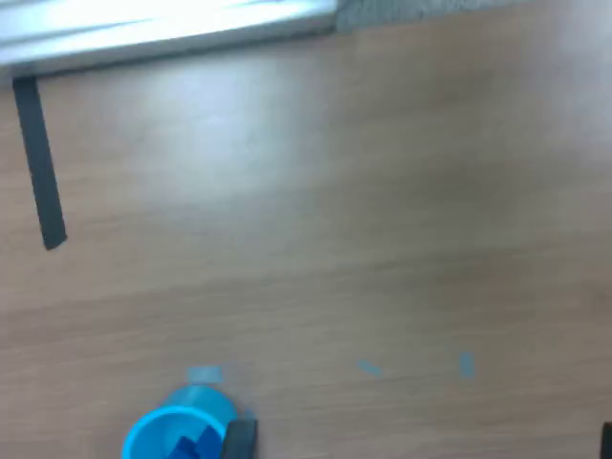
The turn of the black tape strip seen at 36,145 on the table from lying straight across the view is 82 deg.
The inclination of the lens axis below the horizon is 82 deg.
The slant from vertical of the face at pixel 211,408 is 8 deg.
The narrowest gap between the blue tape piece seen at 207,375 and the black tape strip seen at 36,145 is 17.3 cm.
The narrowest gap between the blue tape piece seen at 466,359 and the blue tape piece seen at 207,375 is 23.0 cm.
